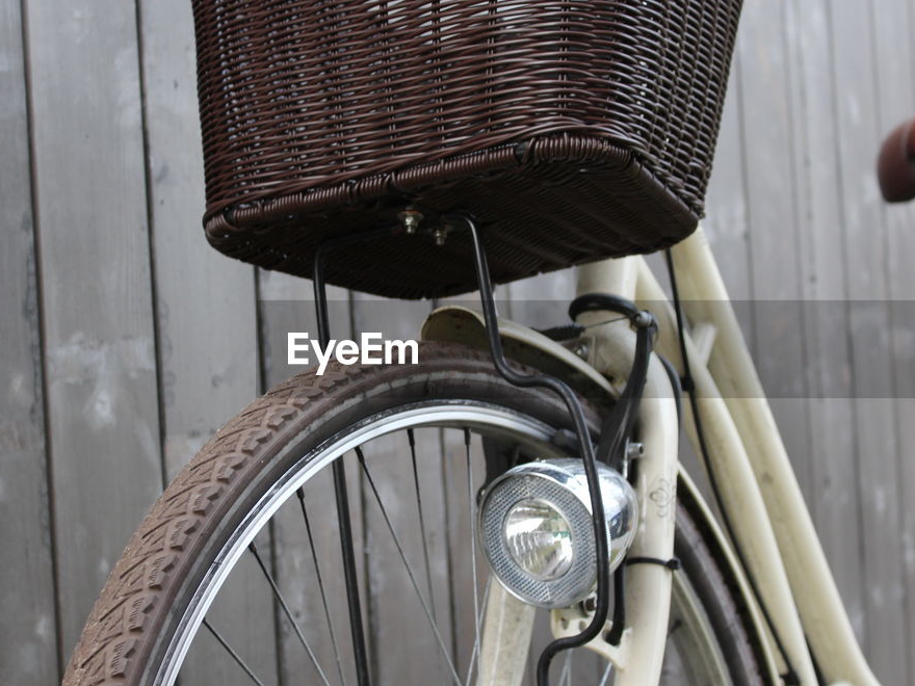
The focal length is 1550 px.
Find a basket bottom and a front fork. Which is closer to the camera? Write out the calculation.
Basket bottom: at (489, 186), depth ≈ 63.8 cm
Front fork: at (638, 579), depth ≈ 73.1 cm
Compare the depths: 63.8 < 73.1
Closer: basket bottom
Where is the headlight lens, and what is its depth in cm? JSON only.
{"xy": [553, 529], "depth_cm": 66.3}
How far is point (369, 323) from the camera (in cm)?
107.2
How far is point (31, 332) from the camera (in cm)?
89.9
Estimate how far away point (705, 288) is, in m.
0.87
